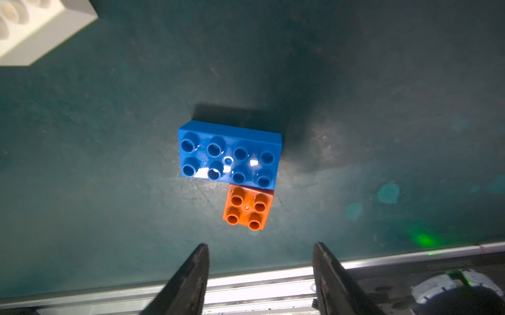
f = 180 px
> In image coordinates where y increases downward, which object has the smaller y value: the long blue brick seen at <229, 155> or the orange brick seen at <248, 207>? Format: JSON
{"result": "the long blue brick"}
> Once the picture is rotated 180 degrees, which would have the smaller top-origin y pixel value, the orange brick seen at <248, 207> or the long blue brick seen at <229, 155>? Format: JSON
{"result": "the orange brick"}
